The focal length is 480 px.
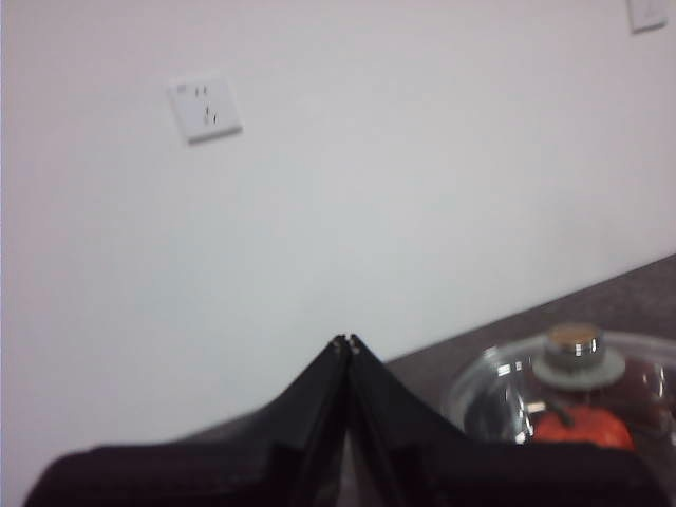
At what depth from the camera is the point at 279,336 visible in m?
0.832

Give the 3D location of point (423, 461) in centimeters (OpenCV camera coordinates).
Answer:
(0.9, 2.4, 5.6)

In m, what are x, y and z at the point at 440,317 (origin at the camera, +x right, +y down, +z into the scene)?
(0.187, 0.124, 0.938)

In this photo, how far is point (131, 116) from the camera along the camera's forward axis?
0.697 m

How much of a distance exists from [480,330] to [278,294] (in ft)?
1.295

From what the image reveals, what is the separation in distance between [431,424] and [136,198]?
0.724 m

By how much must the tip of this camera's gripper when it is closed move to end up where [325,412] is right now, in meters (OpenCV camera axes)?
(-0.004, 0.004, -0.041)

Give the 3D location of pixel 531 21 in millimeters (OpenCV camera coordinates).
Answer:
(327, -409, 846)

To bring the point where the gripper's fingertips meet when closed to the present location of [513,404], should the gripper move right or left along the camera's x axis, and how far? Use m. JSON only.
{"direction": "right", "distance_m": 0.172}

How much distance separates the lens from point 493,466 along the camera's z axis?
5.4 cm

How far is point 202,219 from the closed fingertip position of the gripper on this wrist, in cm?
66.6

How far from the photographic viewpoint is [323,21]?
74.9 cm

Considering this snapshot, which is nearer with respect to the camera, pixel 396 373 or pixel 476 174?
pixel 396 373

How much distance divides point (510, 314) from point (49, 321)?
2.662 feet

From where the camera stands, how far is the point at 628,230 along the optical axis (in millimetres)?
1019

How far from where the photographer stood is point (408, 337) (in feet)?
3.025

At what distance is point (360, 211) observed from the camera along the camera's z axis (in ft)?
2.737

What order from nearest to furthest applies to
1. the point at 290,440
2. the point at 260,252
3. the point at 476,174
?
the point at 290,440, the point at 260,252, the point at 476,174

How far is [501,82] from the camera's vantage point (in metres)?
0.857

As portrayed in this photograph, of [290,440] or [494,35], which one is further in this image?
[494,35]

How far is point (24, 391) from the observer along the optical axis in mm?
715

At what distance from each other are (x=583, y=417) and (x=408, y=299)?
20.06 inches

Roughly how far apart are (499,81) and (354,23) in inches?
11.08

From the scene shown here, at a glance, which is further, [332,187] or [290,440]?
[332,187]

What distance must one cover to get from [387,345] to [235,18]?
608 millimetres

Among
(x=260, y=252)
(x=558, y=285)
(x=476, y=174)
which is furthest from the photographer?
(x=558, y=285)

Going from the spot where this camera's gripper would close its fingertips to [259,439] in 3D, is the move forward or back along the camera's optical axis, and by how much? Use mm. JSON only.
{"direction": "back", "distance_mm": 54}
